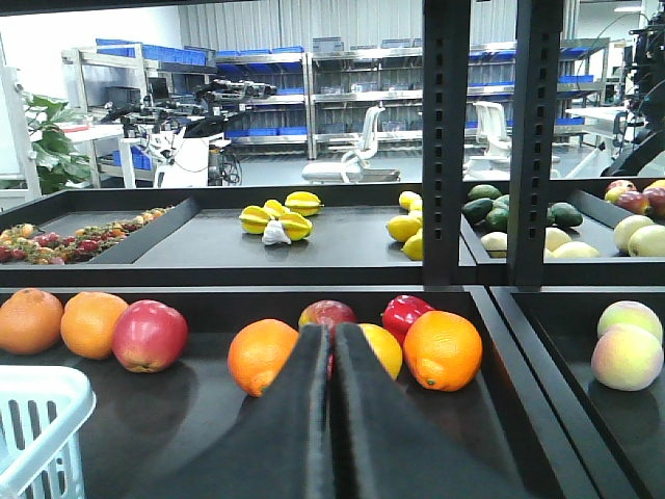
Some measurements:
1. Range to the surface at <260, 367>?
0.588 m
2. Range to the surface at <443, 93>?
0.704 m
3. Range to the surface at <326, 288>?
0.772 m
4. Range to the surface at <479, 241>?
0.940 m
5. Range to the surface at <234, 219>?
1.436 m
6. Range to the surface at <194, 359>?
0.725 m
